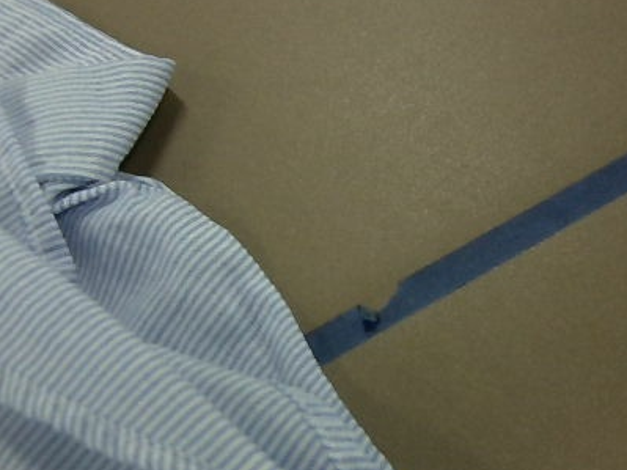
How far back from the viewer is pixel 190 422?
0.536 ft

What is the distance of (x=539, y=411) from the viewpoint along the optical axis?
0.17 meters

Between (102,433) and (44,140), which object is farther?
(44,140)

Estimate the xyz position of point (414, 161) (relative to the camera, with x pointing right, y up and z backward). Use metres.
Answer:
(0.029, 0.021, -0.208)

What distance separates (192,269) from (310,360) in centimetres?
4.1

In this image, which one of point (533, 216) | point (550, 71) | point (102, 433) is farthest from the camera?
point (550, 71)

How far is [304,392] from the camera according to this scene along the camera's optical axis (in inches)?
6.95

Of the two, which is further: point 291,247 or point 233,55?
point 233,55

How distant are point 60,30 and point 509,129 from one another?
0.516 ft

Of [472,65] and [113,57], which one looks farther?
[113,57]

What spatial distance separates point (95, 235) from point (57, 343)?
1.77 inches

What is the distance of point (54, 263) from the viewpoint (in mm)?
204

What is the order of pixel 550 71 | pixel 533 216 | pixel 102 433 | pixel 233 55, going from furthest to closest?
pixel 233 55
pixel 550 71
pixel 533 216
pixel 102 433

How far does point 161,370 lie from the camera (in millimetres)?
168

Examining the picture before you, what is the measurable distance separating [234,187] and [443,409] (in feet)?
0.30

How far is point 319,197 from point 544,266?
66mm

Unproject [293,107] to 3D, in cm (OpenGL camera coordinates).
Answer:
(-0.6, 4.0, -22.7)

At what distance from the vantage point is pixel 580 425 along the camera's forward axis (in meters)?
0.16

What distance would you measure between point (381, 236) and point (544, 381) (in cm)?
5.8

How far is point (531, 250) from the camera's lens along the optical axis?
186 mm

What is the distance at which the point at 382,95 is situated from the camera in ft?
0.73

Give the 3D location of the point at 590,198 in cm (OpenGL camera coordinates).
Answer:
(7.4, 1.0, -19.0)

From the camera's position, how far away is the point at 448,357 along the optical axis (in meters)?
0.18
